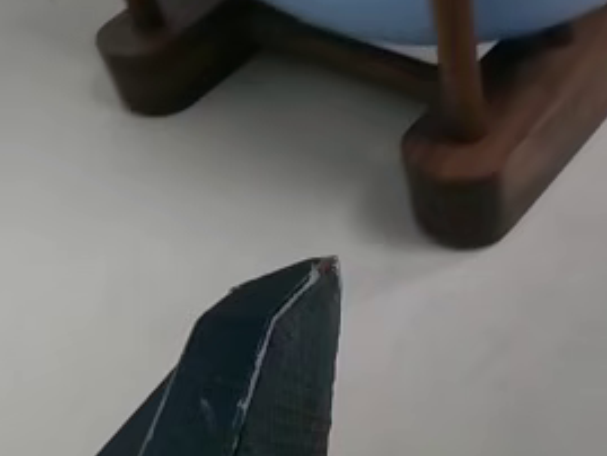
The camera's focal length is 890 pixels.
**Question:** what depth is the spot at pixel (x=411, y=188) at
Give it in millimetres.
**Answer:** 173 mm

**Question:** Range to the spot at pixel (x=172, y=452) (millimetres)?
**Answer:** 69 mm

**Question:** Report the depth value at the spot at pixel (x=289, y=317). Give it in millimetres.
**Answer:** 85 mm

